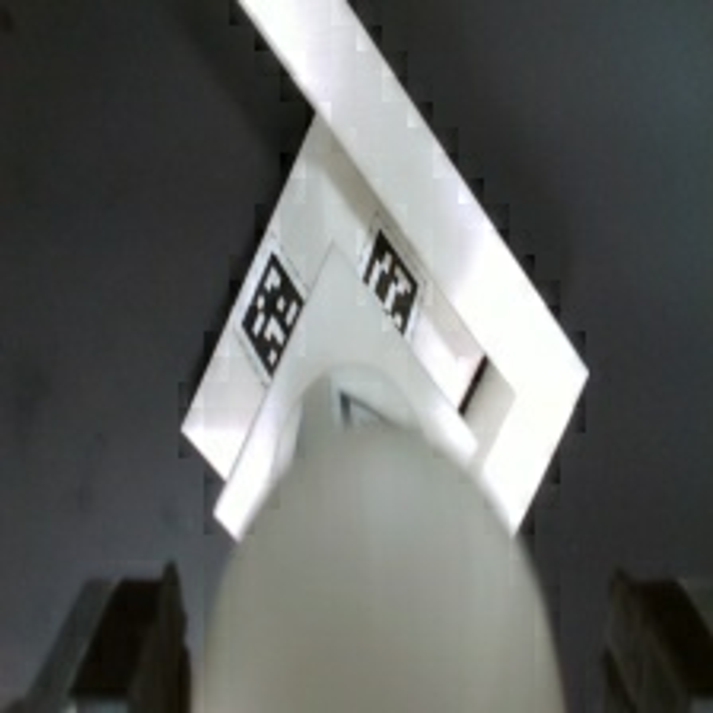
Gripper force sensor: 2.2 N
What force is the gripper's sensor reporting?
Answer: The gripper's force sensor reads 2.2 N.
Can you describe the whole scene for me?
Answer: White, straight-edged parts are set at angles to one another on a dark surface, and some carry black-and-white coded markers. A rounded, pale object fills the bottom middle of the view and is out of focus. Dark, blurry gripper fingers show at the lower left and lower right corners.
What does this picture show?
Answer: A close-up from a robot's wrist or hand-held gripper shows a blurry, rounded whitish object in front of white flat-sided parts with black-and-white square markers, on a dark surface.
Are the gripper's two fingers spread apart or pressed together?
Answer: Spread apart
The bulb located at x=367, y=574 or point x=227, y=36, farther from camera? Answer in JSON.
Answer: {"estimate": "point x=227, y=36"}
